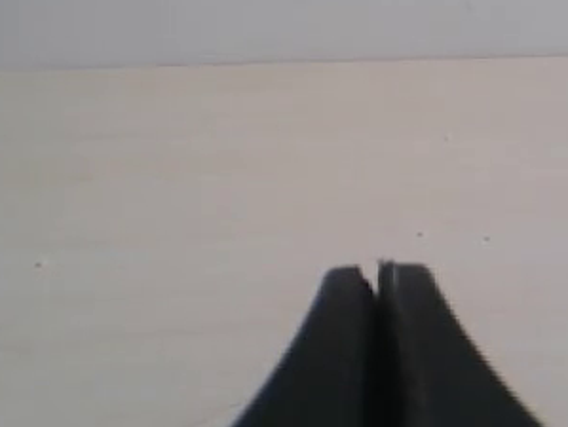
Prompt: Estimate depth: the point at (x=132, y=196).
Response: 54.8 cm

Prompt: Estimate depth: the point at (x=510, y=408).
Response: 8.4 cm

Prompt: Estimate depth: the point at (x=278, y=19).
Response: 67.7 cm

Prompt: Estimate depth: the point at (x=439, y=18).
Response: 69.0 cm

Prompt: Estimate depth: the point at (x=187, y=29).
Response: 67.4 cm

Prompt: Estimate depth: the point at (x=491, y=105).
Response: 65.0 cm

